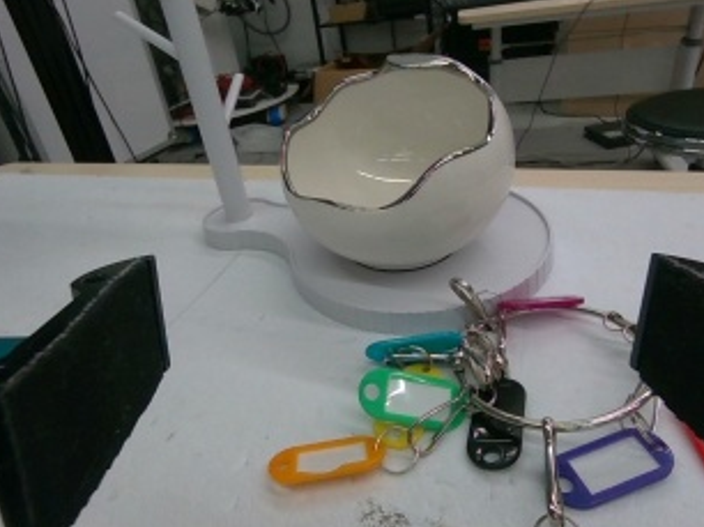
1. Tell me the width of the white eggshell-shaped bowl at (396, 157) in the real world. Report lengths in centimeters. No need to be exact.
About 12 centimeters.
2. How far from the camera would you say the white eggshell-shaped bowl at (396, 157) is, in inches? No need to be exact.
About 13 inches.
